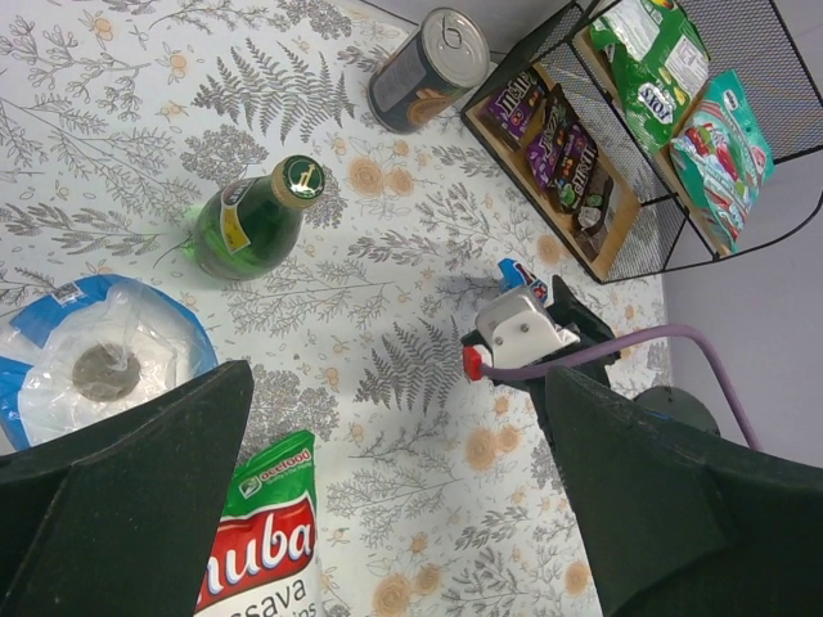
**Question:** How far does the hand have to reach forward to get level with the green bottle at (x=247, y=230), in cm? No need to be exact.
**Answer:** About 16 centimetres

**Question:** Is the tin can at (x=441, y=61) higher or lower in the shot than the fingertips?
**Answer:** Higher

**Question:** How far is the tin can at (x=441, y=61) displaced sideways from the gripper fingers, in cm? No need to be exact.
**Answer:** 3 centimetres to the right

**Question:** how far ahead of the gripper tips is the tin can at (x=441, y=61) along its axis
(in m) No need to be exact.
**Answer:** About 0.37 metres

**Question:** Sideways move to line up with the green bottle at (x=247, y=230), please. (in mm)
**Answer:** 98 millimetres to the left

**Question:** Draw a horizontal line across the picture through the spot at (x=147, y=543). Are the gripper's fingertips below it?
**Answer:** No

